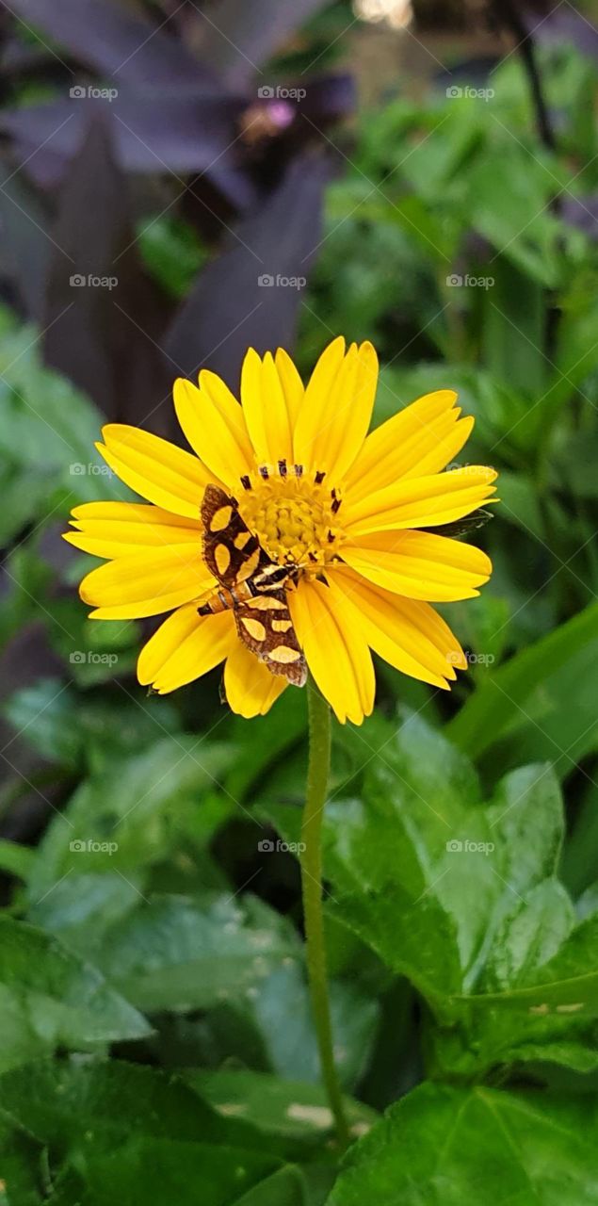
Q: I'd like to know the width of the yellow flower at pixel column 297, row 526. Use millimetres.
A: 30 millimetres.
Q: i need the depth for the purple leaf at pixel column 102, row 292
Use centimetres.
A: 19.9 centimetres.
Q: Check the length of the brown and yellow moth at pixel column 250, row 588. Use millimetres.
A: 15 millimetres.
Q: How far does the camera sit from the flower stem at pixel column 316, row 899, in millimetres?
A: 100 millimetres.
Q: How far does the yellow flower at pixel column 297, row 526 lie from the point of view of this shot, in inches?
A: 3.8 inches.
